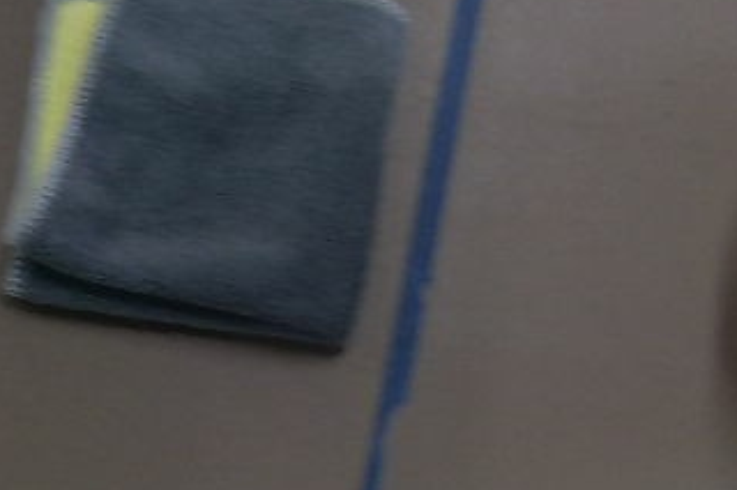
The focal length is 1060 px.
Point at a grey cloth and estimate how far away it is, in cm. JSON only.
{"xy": [201, 152], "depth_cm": 36.7}
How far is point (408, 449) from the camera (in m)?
0.366
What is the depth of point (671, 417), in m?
0.369
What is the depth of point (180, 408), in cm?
36.9
